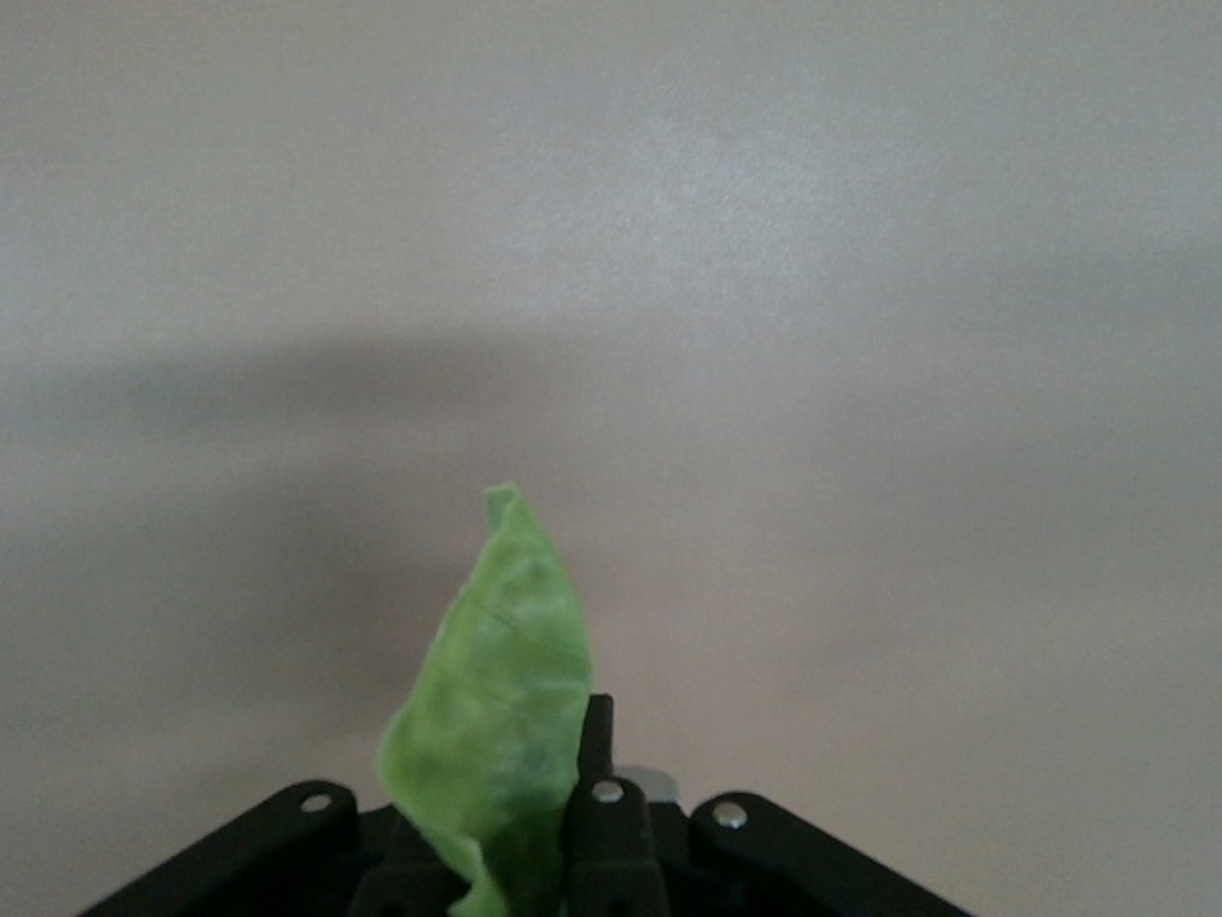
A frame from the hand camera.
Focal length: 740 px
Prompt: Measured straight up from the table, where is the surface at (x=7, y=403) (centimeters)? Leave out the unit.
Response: 0.0

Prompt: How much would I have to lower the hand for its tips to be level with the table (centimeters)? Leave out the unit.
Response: 14.6

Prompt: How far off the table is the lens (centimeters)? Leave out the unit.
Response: 29.4

